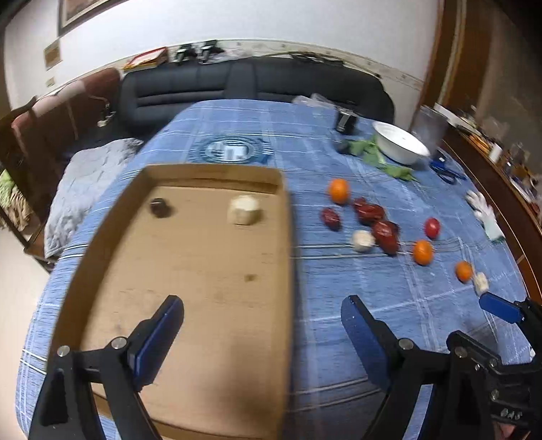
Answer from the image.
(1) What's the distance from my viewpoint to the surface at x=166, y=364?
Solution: Roughly 5 inches.
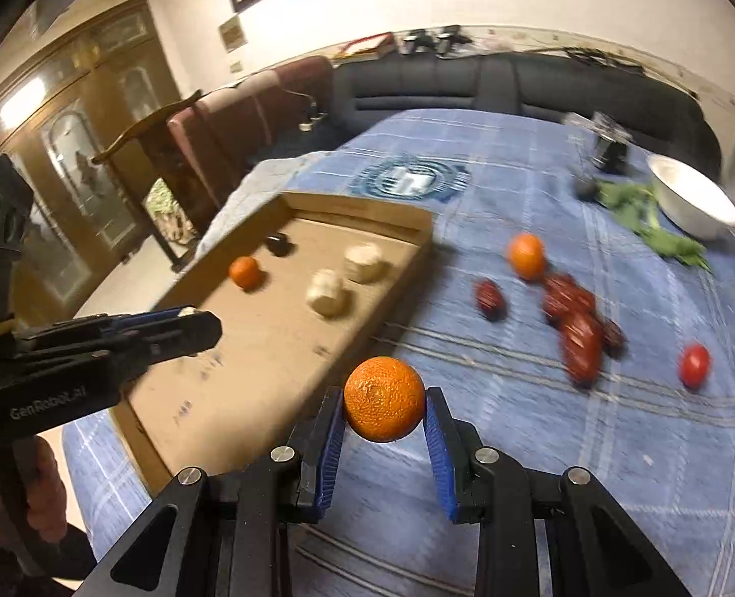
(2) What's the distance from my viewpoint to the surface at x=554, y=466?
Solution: Roughly 5 inches.
